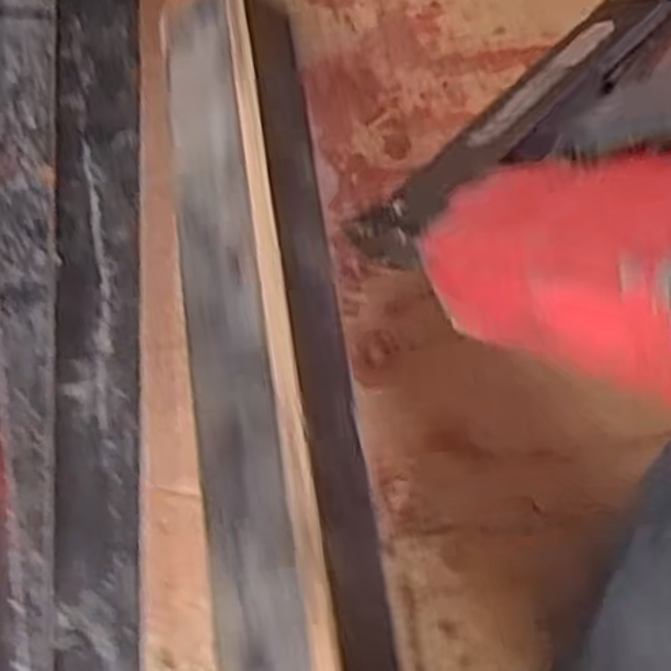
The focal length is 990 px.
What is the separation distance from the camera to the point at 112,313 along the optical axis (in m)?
0.520

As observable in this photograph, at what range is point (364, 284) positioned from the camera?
1.805ft

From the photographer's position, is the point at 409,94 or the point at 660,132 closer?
the point at 660,132

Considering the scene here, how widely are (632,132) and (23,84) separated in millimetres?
322

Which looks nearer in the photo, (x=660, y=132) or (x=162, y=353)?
(x=660, y=132)

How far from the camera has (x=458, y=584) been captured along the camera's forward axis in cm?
51.3

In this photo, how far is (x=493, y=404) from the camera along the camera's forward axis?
21.40 inches

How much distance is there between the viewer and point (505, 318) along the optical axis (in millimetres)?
416

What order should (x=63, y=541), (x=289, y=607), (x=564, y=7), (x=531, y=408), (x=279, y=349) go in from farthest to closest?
(x=564, y=7) > (x=531, y=408) > (x=63, y=541) > (x=279, y=349) > (x=289, y=607)

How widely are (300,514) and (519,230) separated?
0.141 meters

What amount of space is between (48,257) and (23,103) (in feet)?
0.292

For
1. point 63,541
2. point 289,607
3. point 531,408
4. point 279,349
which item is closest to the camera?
point 289,607

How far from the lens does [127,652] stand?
47.7cm

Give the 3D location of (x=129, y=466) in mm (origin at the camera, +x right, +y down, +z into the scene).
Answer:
(-107, 69, 502)

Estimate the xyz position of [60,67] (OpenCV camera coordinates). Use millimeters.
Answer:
(-154, -148, 547)

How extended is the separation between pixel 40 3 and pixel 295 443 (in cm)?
31.5

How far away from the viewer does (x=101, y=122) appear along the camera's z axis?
0.547 metres

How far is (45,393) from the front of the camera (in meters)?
0.506

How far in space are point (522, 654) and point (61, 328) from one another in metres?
0.293

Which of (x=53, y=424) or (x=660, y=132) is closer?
(x=660, y=132)

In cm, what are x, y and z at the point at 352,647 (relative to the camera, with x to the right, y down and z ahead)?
(0.6, 12.1, 37.8)

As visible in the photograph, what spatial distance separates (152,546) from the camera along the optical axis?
0.507 metres
